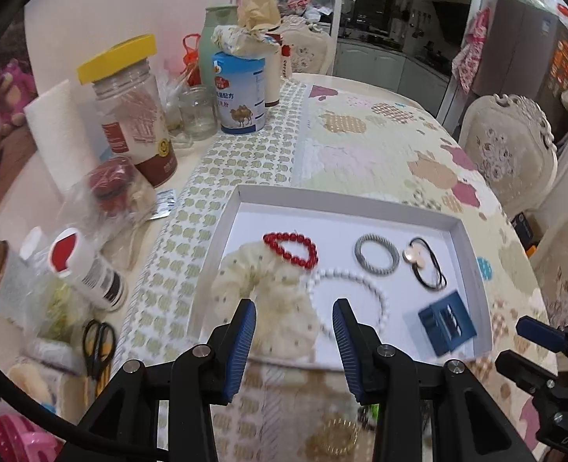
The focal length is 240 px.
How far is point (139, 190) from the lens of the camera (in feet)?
0.951

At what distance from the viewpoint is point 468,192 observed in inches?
15.19

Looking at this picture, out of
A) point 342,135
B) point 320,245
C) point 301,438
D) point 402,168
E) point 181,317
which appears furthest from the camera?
point 342,135

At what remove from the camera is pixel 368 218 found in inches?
12.82

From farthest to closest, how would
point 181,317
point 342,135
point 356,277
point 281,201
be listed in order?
point 342,135 → point 281,201 → point 356,277 → point 181,317

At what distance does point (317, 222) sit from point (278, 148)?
189 millimetres

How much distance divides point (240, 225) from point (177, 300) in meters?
0.127

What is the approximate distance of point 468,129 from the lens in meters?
0.702

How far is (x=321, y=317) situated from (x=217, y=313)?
0.107 meters

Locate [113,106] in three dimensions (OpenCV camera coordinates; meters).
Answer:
(-0.243, -0.180, 0.242)

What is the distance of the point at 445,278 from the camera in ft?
0.850

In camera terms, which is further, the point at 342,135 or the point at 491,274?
the point at 342,135

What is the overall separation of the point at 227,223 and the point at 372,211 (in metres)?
0.196

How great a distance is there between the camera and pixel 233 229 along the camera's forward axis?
12.22 inches

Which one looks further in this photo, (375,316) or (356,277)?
(356,277)

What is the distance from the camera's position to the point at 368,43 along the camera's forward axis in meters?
2.330

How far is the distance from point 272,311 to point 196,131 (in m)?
0.413

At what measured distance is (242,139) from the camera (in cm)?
45.8

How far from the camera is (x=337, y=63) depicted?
8.246 feet

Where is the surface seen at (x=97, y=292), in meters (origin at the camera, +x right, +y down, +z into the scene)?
(-0.208, 0.064, 0.199)

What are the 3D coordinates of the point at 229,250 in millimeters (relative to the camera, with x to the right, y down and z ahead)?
(-67, 23, 290)

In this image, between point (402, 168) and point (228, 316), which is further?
point (402, 168)

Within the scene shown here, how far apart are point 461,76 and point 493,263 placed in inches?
72.41
